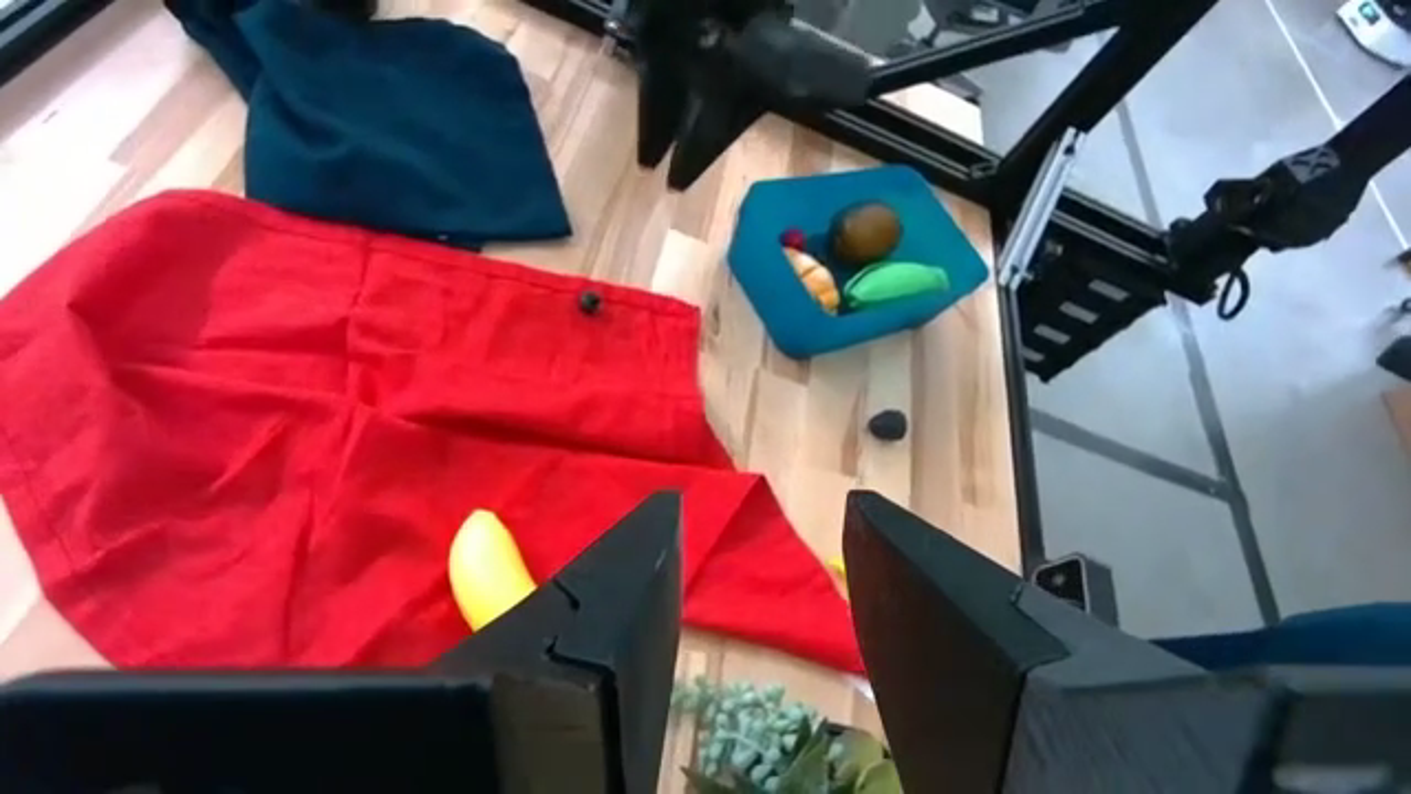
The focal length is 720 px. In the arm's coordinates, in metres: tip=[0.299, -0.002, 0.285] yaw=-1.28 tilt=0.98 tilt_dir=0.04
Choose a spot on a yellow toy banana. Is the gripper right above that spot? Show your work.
Yellow toy banana: pixel (492, 583)
Where the gripper would land: (521, 761)
Error right in the picture ≈ -0.028 m
Error up in the picture ≈ 0.076 m
Picture right, in the arm's axes = (cos(yaw), sin(yaw)) = (cos(-1.28), sin(-1.28)) = (0.287, -0.958)
Picture up, in the arm's axes = (-sin(yaw), cos(yaw)) = (0.958, 0.287)
Move = error right × picture right + error up × picture up = -0.028 × (0.287, -0.958) + 0.076 × (0.958, 0.287) = (0.065, 0.049) m
Goal = tip + move = (0.299, -0.002) + (0.065, 0.049) = (0.364, 0.047) m
Distance to move = √(0.065² + 0.049²) = 0.081 m
Lined up (within 0.02 m)? 0.081 ≥ 0.02, so no
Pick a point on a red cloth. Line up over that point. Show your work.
Red cloth: pixel (296, 384)
Where the gripper would land: (521, 761)
Error right in the picture ≈ -0.150 m
Error up in the picture ≈ 0.181 m
Picture right, in the arm's axes = (cos(yaw), sin(yaw)) = (cos(-1.28), sin(-1.28)) = (0.287, -0.958)
Picture up, in the arm's axes = (-sin(yaw), cos(yaw)) = (0.958, 0.287)
Move = error right × picture right + error up × picture up = -0.150 × (0.287, -0.958) + 0.181 × (0.958, 0.287) = (0.130, 0.196) m
Goal = tip + move = (0.299, -0.002) + (0.130, 0.196) = (0.429, 0.194) m
Distance to move = √(0.130² + 0.196²) = 0.235 m
Already lined up (within 0.02 m)? 0.235 ≥ 0.02, so no
